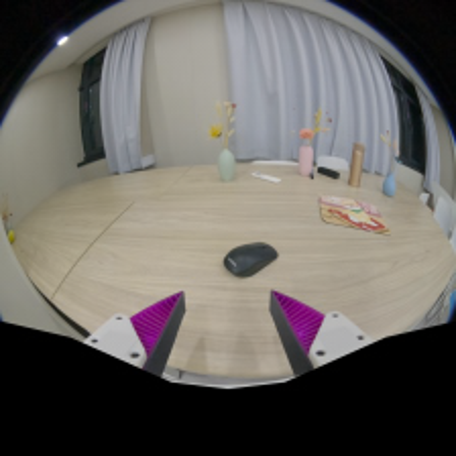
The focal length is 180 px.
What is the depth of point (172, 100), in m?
1.092
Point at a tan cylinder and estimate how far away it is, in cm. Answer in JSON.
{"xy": [359, 149], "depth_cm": 57.4}
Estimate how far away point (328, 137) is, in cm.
114.5
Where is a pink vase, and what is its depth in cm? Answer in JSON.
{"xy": [306, 153], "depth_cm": 71.0}
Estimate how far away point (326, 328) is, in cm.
8.0
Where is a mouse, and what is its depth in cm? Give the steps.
Location: (245, 259)
Opposite edges: (243, 247), (257, 269)
Apparent span = √((257 - 243)² + (269 - 247)²) = 26 px
Real span ≈ 4.8 cm
Depth = focal length × real span / apparent span = 180 × 4.8 / 26 = 33.2 cm
